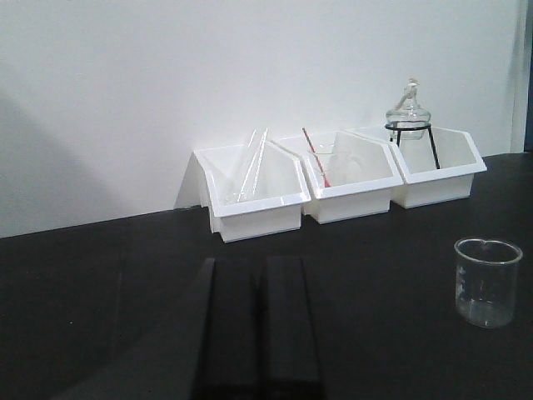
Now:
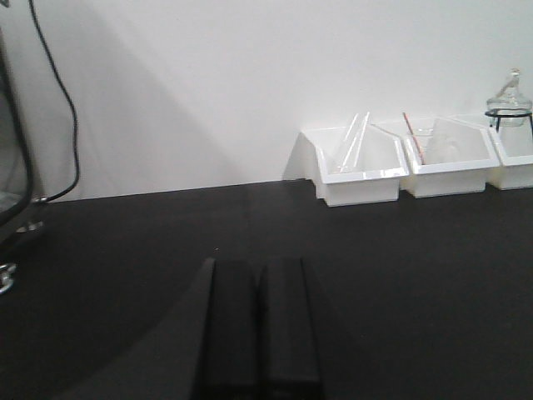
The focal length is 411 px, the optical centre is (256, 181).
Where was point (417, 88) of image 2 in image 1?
[316, 101]
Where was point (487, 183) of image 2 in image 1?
[392, 202]
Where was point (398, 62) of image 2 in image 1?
[294, 72]
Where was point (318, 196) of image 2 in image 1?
[213, 229]
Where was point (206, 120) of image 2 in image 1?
[73, 143]
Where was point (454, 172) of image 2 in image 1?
[358, 193]
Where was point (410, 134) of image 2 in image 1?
[312, 152]
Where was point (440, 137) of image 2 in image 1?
[343, 153]
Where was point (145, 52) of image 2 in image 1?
out of view
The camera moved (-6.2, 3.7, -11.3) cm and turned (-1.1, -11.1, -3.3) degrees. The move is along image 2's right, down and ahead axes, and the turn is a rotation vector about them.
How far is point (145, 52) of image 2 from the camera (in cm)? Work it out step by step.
Same point in image 1: out of view, so can't triangulate
Estimated depth ≈ 85.3 cm
